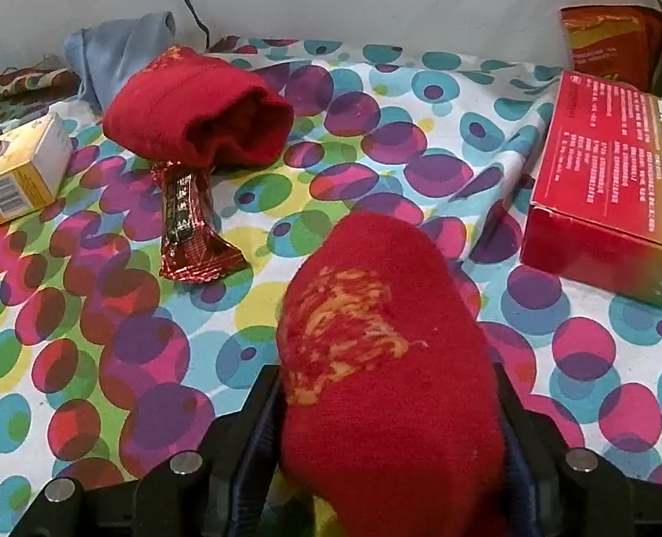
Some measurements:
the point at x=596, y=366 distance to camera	0.121 meters
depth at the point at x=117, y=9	0.271 meters
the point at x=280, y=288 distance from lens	0.154 meters
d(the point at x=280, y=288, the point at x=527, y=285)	0.086 meters
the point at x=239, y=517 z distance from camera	0.067 meters
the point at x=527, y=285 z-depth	0.144 meters
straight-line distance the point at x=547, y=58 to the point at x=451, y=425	0.266 meters
